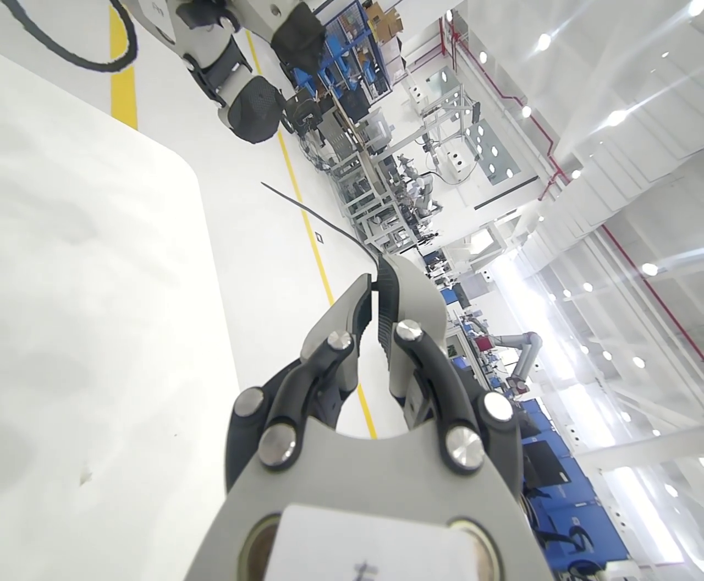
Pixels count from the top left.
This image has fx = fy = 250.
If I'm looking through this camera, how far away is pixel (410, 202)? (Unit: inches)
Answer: 164.1 inches
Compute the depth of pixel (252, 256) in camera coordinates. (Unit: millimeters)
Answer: 1616 millimeters
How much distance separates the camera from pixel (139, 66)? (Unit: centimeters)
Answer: 145.2 centimeters
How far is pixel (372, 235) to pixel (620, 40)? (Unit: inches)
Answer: 168.9 inches
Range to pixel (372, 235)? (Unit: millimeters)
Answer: 4208 millimeters
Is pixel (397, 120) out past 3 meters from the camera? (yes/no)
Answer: yes
